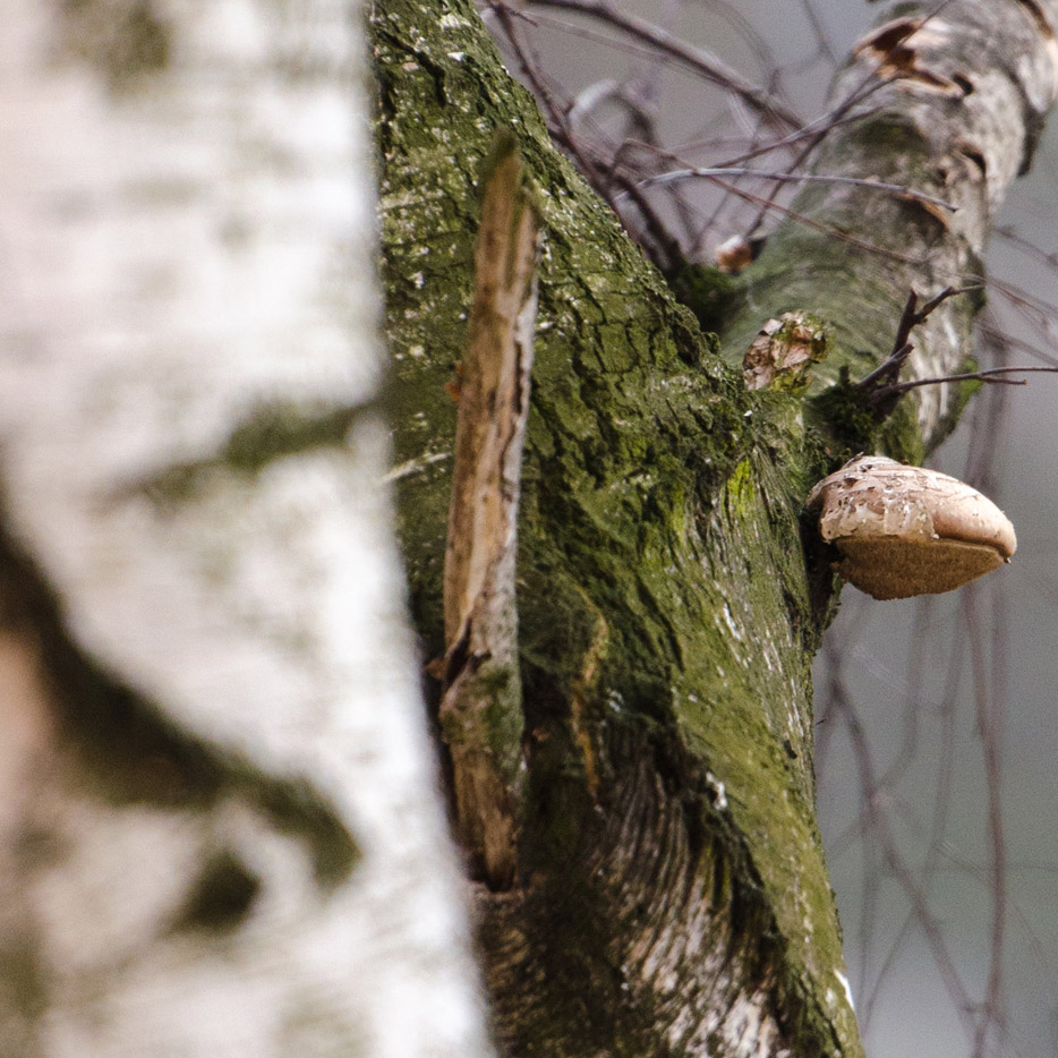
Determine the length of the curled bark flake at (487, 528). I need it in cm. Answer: Around 31.0 cm.
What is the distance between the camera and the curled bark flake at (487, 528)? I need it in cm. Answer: Around 91.3 cm.
